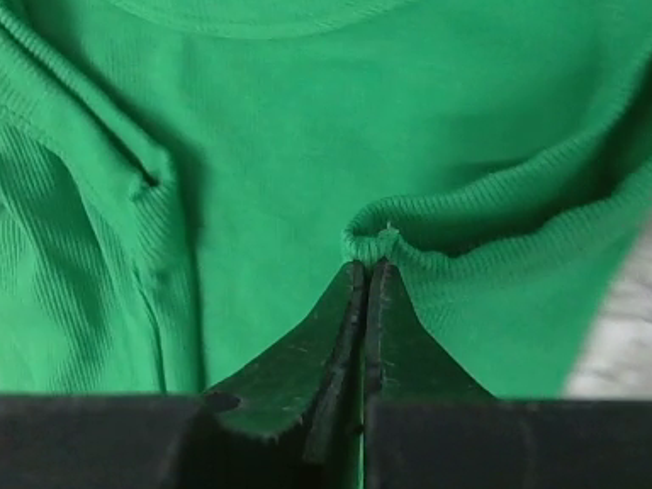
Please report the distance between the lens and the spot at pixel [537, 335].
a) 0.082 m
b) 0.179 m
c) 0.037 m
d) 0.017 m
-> b)
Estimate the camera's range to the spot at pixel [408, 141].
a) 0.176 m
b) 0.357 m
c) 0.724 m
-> a)
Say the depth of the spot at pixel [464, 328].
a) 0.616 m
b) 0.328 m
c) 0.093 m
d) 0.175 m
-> d)
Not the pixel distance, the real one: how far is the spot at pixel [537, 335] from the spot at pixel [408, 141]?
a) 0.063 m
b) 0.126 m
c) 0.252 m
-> a)
